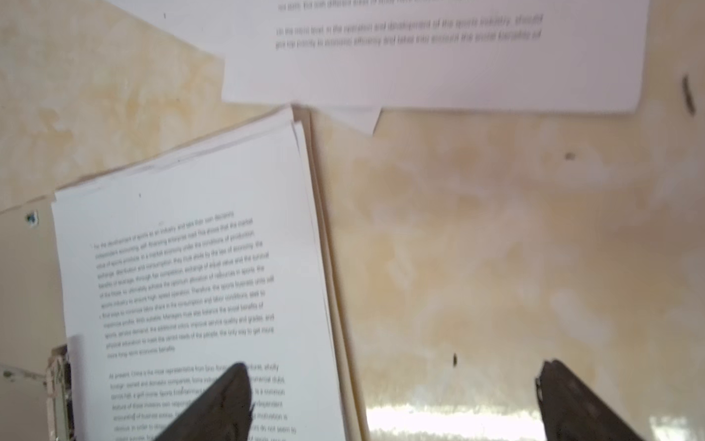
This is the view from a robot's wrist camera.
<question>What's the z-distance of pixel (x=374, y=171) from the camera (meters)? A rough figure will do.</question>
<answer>It's roughly 0.17 meters from the lens.</answer>
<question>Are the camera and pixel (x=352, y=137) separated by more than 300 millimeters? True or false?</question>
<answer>false</answer>
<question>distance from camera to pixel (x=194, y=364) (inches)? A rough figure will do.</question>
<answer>Its depth is about 9 inches.</answer>
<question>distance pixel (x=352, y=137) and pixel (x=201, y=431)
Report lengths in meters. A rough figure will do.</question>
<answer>approx 0.13 meters</answer>
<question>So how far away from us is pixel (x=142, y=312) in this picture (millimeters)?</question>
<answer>Pixel (x=142, y=312) sits about 247 millimeters away.</answer>
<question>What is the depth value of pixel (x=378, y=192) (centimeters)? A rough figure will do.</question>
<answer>Looks like 17 centimeters.</answer>
